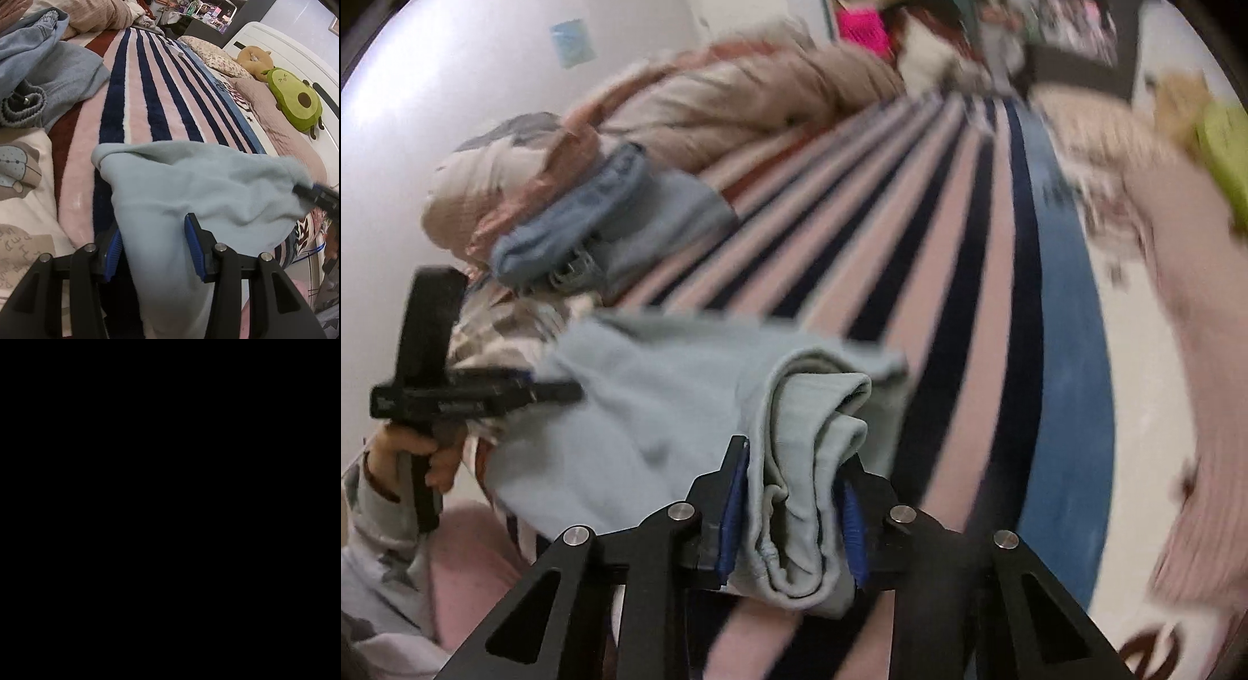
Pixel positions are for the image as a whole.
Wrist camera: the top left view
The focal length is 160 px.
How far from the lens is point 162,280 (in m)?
0.093

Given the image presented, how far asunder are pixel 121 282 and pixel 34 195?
10.2cm

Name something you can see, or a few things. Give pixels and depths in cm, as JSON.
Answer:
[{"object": "striped blanket", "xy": [147, 104], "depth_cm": 26.7}, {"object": "tan plush", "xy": [253, 57], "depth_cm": 81.7}]

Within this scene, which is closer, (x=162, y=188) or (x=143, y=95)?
(x=162, y=188)

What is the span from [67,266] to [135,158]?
0.107 metres

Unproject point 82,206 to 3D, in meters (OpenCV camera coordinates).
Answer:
(-0.079, 0.033, 0.127)

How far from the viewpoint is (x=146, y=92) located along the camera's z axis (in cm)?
29.3

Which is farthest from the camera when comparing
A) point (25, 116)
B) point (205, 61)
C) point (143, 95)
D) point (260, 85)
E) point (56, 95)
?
point (205, 61)

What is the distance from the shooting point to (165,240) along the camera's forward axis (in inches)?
4.33

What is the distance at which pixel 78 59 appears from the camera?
192 millimetres

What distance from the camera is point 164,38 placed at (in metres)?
0.848

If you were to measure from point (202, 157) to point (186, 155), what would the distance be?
2.2 cm

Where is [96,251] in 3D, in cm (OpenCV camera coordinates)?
(-3.7, 4.2, 6.8)

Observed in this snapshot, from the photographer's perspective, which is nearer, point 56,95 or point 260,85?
point 56,95

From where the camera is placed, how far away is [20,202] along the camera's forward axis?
0.078 meters

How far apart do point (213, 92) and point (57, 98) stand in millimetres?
486

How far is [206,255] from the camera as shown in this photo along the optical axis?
7.4cm

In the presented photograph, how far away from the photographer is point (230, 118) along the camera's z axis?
42.1 centimetres
